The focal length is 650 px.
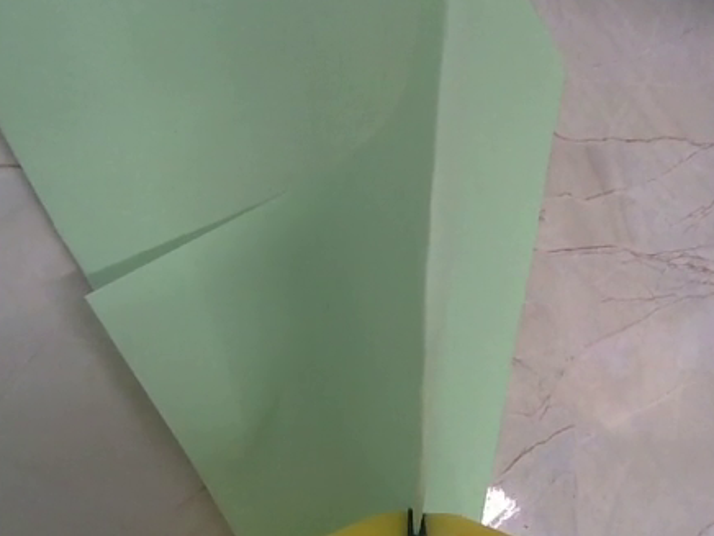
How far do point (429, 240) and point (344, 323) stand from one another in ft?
0.073

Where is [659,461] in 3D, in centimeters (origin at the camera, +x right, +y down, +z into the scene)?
(6.3, 4.0, 12.7)

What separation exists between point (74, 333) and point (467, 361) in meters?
0.063

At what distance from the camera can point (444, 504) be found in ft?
0.351

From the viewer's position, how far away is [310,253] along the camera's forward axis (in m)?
0.105

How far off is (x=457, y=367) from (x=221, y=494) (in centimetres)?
4.4

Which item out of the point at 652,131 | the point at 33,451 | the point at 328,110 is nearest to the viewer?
the point at 33,451

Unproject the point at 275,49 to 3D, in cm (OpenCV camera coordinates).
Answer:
(-1.3, -3.6, 10.9)

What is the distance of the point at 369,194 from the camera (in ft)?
0.366

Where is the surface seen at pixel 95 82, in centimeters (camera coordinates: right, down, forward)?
(-3.7, -2.6, 9.5)

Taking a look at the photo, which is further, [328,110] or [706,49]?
[706,49]

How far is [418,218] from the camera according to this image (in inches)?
4.49

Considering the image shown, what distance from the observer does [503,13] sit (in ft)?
0.420

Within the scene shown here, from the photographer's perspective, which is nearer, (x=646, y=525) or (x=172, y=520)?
(x=172, y=520)

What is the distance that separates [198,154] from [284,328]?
0.029 metres

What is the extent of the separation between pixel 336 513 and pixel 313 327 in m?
0.029

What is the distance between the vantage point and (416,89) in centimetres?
11.8

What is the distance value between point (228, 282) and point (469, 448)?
0.050m

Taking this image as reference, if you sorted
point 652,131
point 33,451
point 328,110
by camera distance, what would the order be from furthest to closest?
point 652,131 > point 328,110 > point 33,451

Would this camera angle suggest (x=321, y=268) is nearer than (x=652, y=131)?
Yes

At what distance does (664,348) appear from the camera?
5.20 inches

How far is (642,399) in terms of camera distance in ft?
0.419

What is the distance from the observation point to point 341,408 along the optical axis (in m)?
0.102
